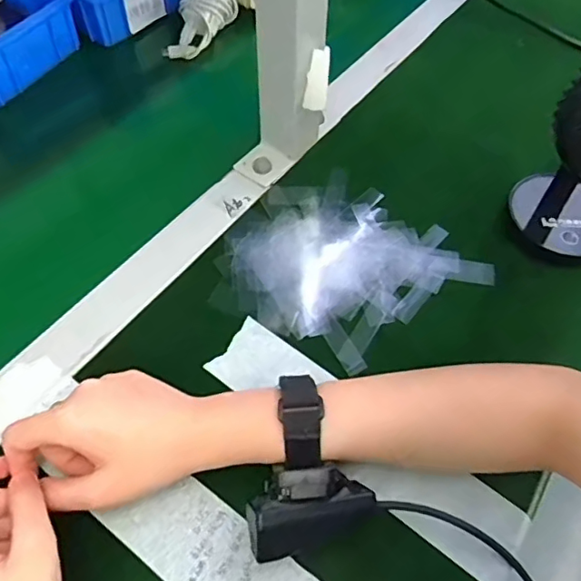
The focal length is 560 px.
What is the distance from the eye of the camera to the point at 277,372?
1.362 feet

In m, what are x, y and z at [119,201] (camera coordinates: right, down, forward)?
(-0.247, -0.130, 0.827)

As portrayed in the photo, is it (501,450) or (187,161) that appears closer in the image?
(501,450)

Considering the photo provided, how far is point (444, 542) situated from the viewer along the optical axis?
1.175 feet

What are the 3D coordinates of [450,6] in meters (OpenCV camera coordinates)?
(0.210, -0.372, 0.698)

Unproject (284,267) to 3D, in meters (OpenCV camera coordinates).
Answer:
(-0.004, -0.020, 0.462)

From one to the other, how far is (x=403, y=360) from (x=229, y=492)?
6.17 inches

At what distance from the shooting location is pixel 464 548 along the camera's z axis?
356 millimetres

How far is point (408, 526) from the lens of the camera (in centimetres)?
36.3

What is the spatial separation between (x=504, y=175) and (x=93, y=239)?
584 millimetres

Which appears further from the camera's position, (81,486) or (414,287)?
(414,287)

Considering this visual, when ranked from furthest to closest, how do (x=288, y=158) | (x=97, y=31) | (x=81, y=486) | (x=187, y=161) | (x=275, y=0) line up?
(x=187, y=161)
(x=97, y=31)
(x=288, y=158)
(x=275, y=0)
(x=81, y=486)

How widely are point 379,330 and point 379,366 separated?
0.097 feet

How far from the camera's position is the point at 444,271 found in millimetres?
466

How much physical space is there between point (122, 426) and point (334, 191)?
27.1cm

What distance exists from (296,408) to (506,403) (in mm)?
130

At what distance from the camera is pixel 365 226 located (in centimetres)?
48.8

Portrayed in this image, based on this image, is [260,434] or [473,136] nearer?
[260,434]

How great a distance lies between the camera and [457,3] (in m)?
0.704

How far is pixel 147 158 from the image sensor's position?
79.5cm

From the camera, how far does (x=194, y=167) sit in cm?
81.4

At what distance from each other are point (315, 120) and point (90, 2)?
28.2 cm

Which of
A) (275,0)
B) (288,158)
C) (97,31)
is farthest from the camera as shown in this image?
(97,31)
